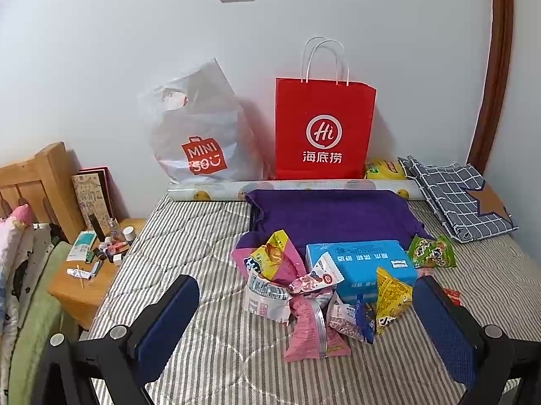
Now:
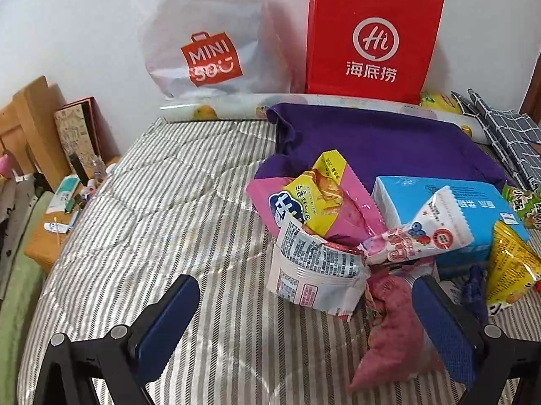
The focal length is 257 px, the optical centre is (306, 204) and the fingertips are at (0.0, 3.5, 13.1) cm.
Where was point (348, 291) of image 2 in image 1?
[284, 308]
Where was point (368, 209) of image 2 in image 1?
[297, 265]
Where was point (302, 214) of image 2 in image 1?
[259, 268]
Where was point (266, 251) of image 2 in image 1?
[244, 290]
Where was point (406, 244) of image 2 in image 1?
[311, 282]
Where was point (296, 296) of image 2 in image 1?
[257, 310]
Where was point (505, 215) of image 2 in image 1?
[396, 261]
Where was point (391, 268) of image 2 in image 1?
[304, 295]
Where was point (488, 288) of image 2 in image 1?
[376, 307]
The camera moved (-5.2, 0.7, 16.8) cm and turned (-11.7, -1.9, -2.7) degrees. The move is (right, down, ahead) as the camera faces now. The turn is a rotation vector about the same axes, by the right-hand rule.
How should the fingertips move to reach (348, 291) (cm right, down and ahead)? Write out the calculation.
In image 1: (284, 308)
Lens distortion: too large to triangulate
Depth by eye: about 16.3 cm
Right of the camera: about 2.8 cm
Down from the camera: about 5.9 cm
Offset = (right, down, depth) - fingertips = (2.8, 5.9, 16.3) - (0.0, 3.5, 13.1) = (2.8, 2.4, 3.2) cm
Between the fingers? no
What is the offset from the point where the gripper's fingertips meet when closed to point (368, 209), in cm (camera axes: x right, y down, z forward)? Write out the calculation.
In image 1: (297, 265)
Lens distortion: small
Corrected for the turn = (297, 265) rotated by (11.7, 1.9, 2.7) degrees = (304, 211)
Disparity in x = 304 - 368 = -64 px
Pixels from centre = 304 - 306 = -2 px
Depth = (focal length * move right - pixels from centre * move ahead) / disparity = (257 * (-5.2) - (-2) * 16.8) / (-64) = (-1336.4 - (-33.6)) / (-64) = -1302.8 / (-64) = 20.4 cm
Right of the camera = (x - centre x) * depth / focal length = (368 - 306) * 20.4 / 257 = 4.9 cm
Down from the camera = (y - centre y) * depth / focal length = (209 - 204) * 20.4 / 257 = 0.4 cm
Offset = (right, down, depth) - fingertips = (4.9, 0.4, 20.4) - (0.0, 3.5, 13.1) = (4.9, -3.1, 7.3) cm
Between the fingers? no
